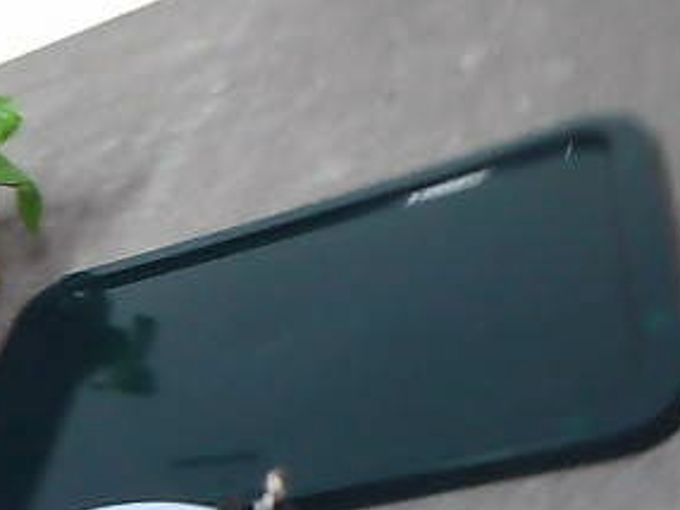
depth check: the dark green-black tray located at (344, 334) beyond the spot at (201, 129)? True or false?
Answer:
false
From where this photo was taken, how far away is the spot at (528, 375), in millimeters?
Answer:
311 millimeters
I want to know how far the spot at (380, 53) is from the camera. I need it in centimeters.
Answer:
54.5 centimeters
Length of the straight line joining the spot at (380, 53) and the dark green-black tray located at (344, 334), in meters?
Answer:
0.223 meters
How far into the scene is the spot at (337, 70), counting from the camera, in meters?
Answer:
0.551 meters
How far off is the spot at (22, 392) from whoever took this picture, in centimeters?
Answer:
42.0 centimeters
